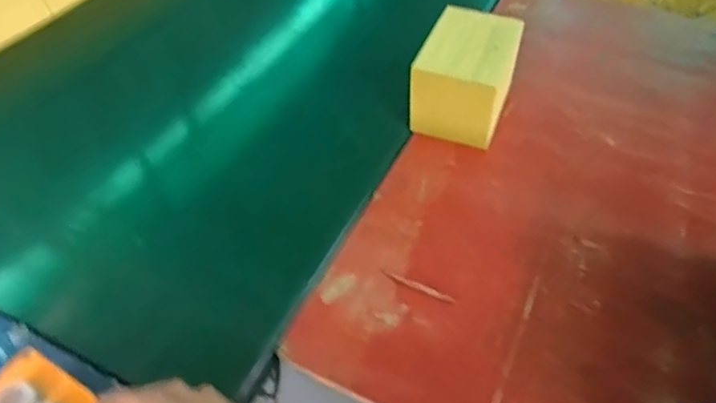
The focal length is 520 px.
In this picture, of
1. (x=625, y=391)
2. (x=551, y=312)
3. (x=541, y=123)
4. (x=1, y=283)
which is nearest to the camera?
(x=625, y=391)

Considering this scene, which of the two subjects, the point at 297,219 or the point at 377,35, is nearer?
the point at 297,219

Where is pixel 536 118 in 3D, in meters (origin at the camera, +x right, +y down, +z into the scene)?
(0.265, -0.123, 0.762)

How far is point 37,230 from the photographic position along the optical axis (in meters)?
0.67

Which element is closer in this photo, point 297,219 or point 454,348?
point 454,348

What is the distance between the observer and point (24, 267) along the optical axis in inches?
25.75

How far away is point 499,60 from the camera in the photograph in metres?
0.69

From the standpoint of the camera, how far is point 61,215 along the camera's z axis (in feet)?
2.25

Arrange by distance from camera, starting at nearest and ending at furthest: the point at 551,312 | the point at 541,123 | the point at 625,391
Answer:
the point at 625,391
the point at 551,312
the point at 541,123

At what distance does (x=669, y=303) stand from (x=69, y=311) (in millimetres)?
710

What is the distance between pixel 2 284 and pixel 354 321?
16.98 inches

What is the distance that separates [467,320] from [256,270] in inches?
12.56

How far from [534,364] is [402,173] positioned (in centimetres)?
29.0

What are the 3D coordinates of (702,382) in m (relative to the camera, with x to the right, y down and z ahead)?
(0.345, 0.181, 0.516)

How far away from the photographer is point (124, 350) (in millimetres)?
672

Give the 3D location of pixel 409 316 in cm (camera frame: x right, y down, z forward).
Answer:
(5.7, 12.6, 57.4)

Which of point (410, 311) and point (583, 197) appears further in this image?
point (583, 197)

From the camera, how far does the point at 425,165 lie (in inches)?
28.04

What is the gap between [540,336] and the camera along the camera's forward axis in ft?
1.82

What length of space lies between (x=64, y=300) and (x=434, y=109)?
53.7cm

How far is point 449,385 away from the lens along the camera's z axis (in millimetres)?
521

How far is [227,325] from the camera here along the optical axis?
0.70 metres

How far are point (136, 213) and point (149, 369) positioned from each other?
0.20 meters
